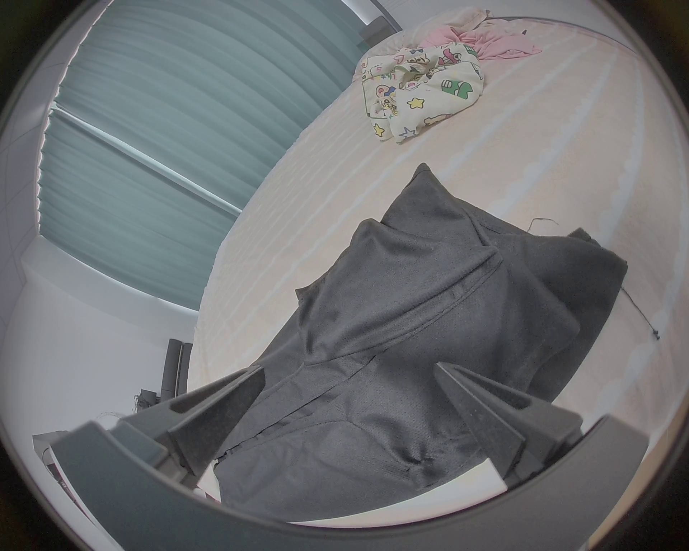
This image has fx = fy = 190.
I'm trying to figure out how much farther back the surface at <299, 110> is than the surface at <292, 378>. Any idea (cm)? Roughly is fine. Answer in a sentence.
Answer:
Relative to the camera, the surface at <299, 110> is deeper than the surface at <292, 378> by 87cm.
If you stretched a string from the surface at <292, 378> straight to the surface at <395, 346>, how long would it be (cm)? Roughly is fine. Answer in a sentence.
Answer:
The vector from the surface at <292, 378> to the surface at <395, 346> has a length of 13cm.
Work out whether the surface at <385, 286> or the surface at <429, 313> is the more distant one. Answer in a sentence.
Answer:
Comparing the surface at <385, 286> with the surface at <429, 313>, the object at greater depth is the surface at <385, 286>.
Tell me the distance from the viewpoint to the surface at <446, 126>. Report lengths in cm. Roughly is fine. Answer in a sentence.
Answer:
Relative to the camera, the surface at <446, 126> sits at a depth of 19cm.
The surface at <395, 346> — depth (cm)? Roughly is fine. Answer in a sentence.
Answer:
By my estimate, the surface at <395, 346> is 13cm from the camera.
